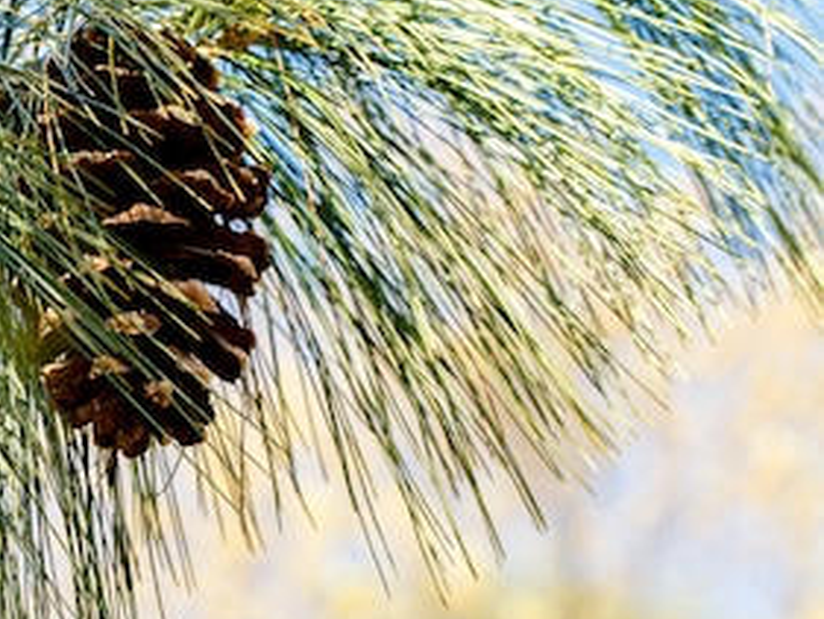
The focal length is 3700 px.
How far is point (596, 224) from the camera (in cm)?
137.1
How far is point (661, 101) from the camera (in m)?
1.400
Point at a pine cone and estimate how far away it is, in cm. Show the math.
Pixel: (159, 236)
Edge pixels: (148, 447), (151, 33)
Apparent span = √((151 − 148)² + (447 − 33)²) = 414 px
Real span ≈ 14.5 cm
Depth = focal length × real span ÷ apparent span = 3700 × 14.5 ÷ 414 = 129.6 cm
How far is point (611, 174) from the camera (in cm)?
137.7
